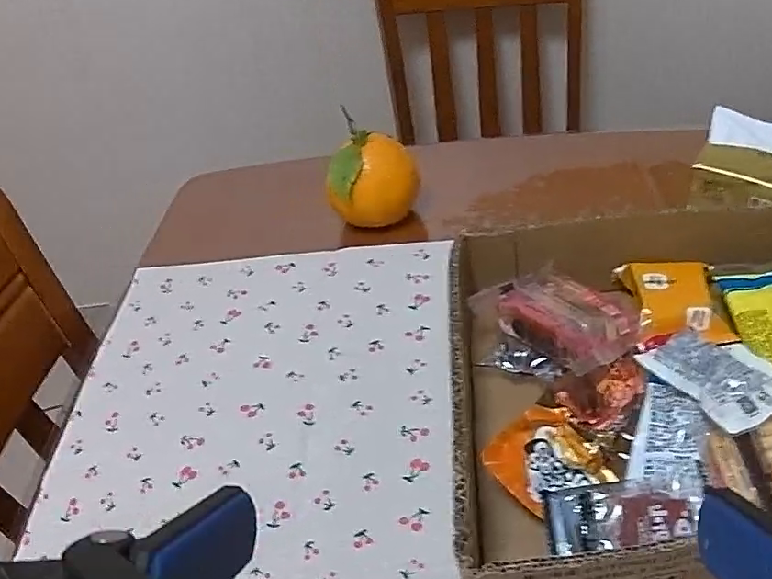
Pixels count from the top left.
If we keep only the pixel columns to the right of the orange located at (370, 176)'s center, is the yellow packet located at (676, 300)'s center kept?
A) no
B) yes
B
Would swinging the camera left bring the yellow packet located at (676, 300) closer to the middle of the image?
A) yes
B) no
B
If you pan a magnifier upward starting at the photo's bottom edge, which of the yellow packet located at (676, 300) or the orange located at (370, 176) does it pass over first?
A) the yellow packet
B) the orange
A
